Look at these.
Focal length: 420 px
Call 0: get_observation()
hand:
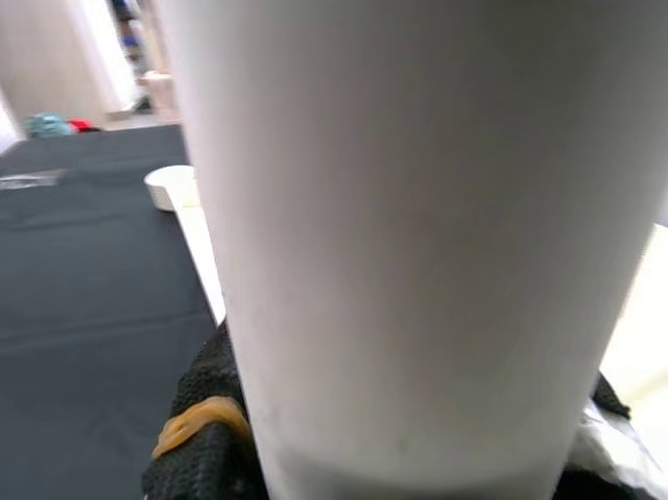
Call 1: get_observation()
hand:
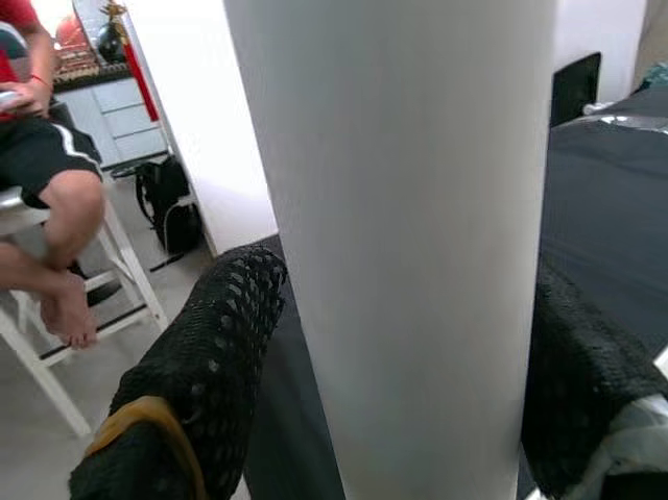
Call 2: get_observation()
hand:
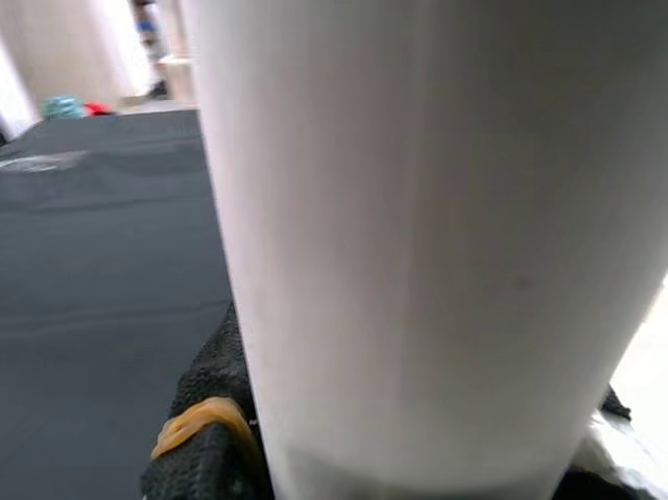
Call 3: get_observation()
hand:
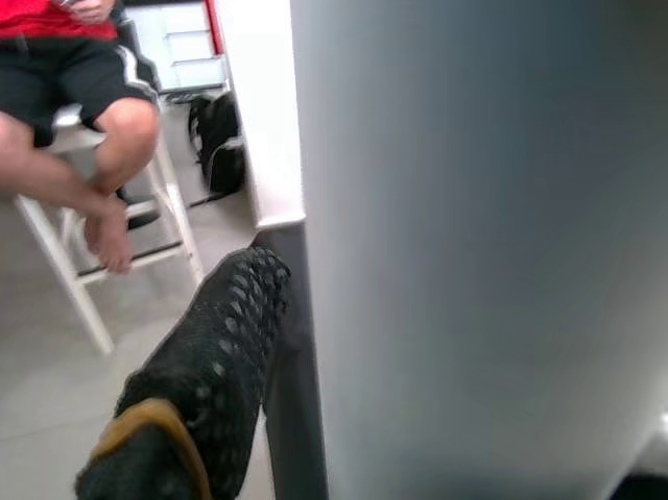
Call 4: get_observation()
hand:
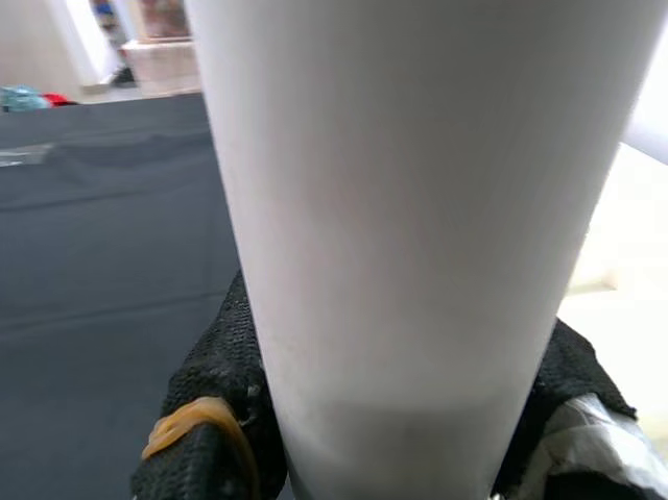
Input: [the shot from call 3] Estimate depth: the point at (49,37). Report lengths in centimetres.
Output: approximately 100.2 cm
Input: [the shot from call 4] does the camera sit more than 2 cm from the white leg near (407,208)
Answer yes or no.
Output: yes
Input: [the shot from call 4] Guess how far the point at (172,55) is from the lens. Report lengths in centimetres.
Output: approximately 103.4 cm
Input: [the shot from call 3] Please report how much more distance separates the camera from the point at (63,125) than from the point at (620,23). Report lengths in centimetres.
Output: approximately 92.7 cm
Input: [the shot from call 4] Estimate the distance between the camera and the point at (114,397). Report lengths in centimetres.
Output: approximately 24.5 cm
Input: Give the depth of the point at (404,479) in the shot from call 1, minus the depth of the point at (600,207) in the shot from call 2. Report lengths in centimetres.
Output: 2.1 cm
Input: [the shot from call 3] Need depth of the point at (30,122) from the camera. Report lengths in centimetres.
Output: approximately 96.3 cm
